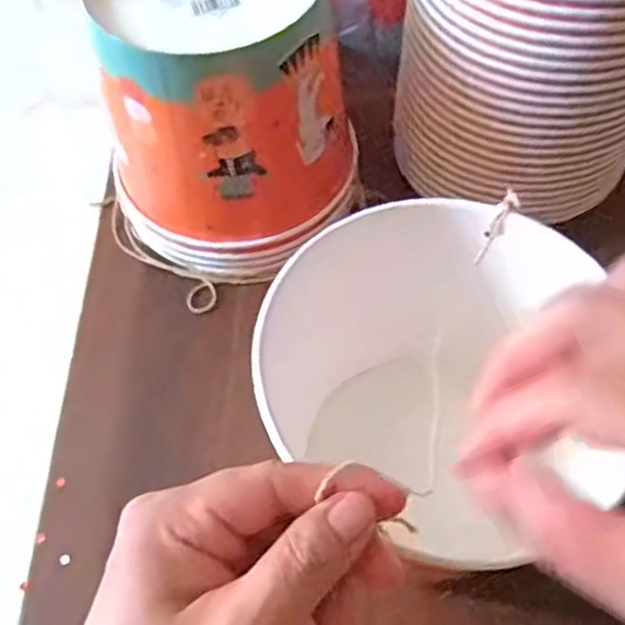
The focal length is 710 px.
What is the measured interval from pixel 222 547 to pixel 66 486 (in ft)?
0.77

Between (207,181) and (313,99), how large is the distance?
0.08 meters

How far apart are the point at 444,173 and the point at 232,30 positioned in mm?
207

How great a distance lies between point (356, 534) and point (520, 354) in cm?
7.3

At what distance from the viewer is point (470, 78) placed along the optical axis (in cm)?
46.7

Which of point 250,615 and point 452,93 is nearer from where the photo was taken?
point 250,615

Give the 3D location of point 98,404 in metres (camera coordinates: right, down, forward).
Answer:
(-0.133, 0.057, 0.437)

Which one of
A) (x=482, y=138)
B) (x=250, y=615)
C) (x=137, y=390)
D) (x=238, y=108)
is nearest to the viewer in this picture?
(x=250, y=615)

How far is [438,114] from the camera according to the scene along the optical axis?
1.612ft

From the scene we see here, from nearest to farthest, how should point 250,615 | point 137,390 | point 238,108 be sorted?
point 250,615
point 238,108
point 137,390

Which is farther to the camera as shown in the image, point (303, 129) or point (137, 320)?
point (137, 320)

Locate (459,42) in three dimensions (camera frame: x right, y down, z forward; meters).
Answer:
(0.093, -0.171, 0.453)

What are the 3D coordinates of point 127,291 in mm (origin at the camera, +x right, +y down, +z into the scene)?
(-126, -14, 480)

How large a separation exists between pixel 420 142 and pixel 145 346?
0.24 metres

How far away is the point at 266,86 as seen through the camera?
375mm

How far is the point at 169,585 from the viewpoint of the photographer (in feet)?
0.65

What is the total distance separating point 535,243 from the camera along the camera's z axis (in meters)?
0.33

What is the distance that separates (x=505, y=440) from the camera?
18.5cm

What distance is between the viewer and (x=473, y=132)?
493mm

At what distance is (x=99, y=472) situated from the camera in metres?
0.41

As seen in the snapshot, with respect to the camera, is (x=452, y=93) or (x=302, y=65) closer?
(x=302, y=65)

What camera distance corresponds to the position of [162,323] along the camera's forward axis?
46.6cm

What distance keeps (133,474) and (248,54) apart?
0.798ft
